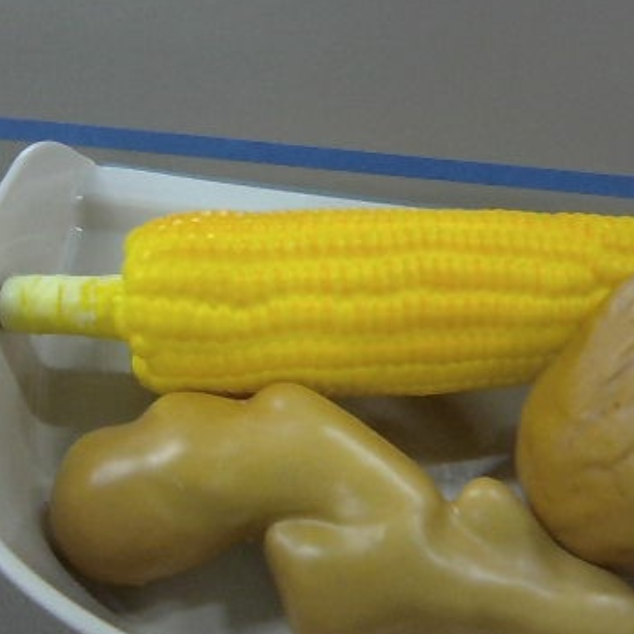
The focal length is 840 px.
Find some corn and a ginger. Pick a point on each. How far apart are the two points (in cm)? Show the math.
Corn: at (369, 298), depth ≈ 19.5 cm
Ginger: at (376, 560), depth ≈ 17.6 cm
Gap in the image plane ≈ 5.5 cm
Depth gap = 19.5 - 17.6 = 1.9 cm
Distance = √(gap in the image plane² + depth gap²) = √(5.5² + 1.9²) = 5.8 cm
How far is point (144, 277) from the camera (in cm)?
19.4
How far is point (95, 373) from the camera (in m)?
0.23
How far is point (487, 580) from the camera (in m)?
0.18
